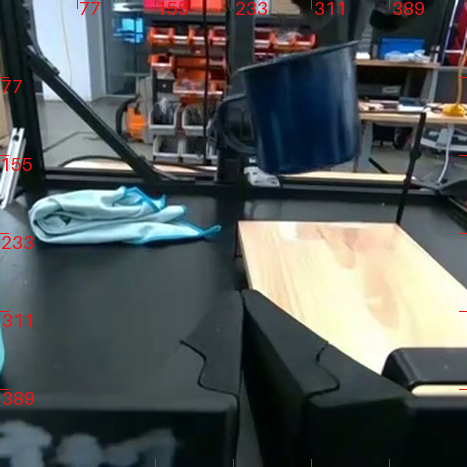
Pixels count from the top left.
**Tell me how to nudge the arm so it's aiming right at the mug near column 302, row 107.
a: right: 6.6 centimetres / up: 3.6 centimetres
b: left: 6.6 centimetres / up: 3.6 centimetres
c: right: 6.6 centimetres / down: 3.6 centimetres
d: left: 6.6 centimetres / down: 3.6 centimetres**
a

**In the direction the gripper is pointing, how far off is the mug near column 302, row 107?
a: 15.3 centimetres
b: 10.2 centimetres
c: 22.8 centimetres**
c

